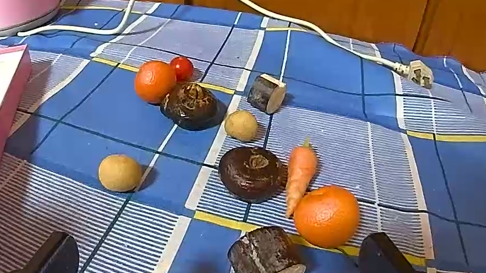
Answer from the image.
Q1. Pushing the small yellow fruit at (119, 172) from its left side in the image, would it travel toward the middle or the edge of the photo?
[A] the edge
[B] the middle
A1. [B] the middle

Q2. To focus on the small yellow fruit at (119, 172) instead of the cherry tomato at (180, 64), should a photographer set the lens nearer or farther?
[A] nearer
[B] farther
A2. [A] nearer

